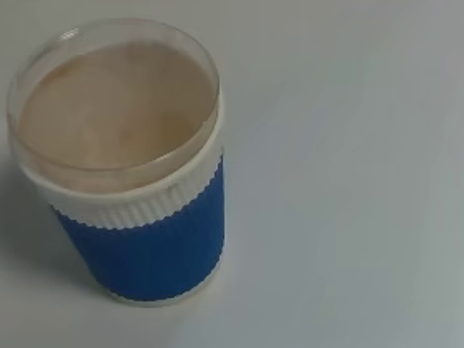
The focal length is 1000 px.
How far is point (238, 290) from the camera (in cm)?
40.3
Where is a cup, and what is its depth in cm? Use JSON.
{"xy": [145, 223], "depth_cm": 34.4}
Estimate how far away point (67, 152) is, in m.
0.351
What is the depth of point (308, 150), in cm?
45.0
